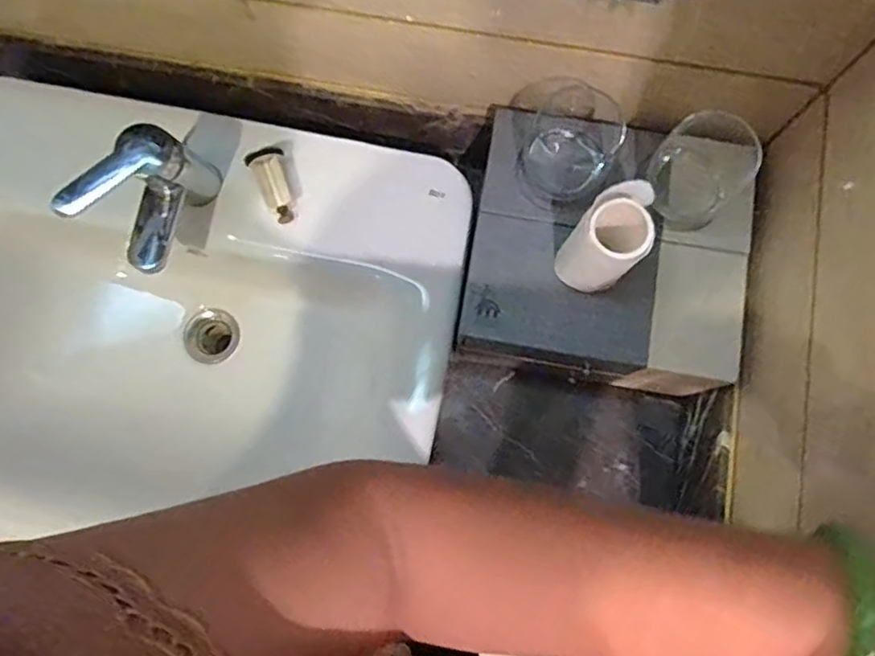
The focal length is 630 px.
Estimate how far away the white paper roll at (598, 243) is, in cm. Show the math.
Edge pixels: (650, 184), (572, 288)
Actual size ≈ 11.0 cm
Size in the image = √((650 - 572)² + (288 - 184)²) = 130 px
Depth = focal length · actual size / size in the image = 630 · 11.0 / 130 = 53.3 cm
